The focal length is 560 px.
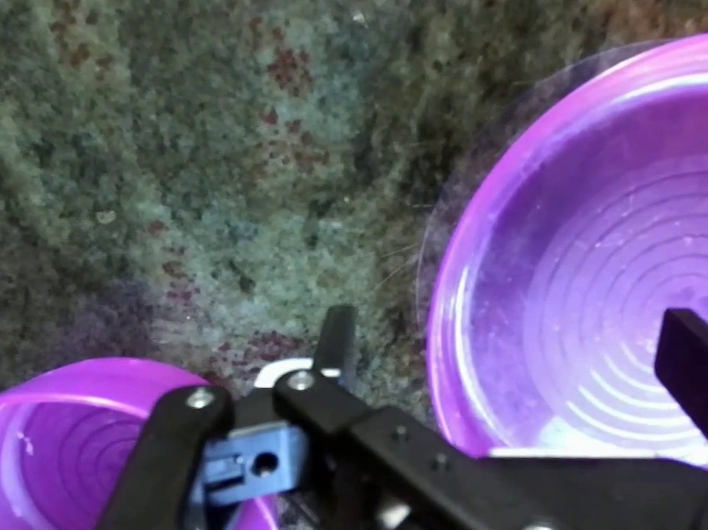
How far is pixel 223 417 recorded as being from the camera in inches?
4.14

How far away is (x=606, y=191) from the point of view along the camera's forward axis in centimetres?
17.8

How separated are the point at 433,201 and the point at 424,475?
116 mm

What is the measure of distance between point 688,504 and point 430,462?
0.04m

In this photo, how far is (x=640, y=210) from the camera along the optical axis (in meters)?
0.18

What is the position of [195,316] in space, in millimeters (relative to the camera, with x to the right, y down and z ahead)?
(-54, 18, 199)

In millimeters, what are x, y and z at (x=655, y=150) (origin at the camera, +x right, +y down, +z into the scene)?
(96, -37, 173)

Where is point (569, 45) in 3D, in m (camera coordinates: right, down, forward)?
(0.066, -0.067, 0.167)

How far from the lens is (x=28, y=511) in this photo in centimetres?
21.9

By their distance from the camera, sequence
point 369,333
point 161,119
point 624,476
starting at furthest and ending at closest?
point 369,333 → point 161,119 → point 624,476

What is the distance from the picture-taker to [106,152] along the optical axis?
0.18m

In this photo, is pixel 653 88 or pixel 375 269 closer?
pixel 653 88

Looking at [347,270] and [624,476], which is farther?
[347,270]

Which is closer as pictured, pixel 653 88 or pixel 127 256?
pixel 653 88

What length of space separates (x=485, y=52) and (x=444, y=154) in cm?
3.3

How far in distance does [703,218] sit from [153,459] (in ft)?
0.59

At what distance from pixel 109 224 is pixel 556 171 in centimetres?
14.4

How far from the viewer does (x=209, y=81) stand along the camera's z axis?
0.17 metres

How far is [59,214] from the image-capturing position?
18.9cm

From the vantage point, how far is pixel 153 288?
196 millimetres

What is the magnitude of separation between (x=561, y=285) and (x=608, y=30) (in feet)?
0.27

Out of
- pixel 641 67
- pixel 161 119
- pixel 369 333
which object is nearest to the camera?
pixel 641 67

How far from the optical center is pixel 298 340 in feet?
0.66
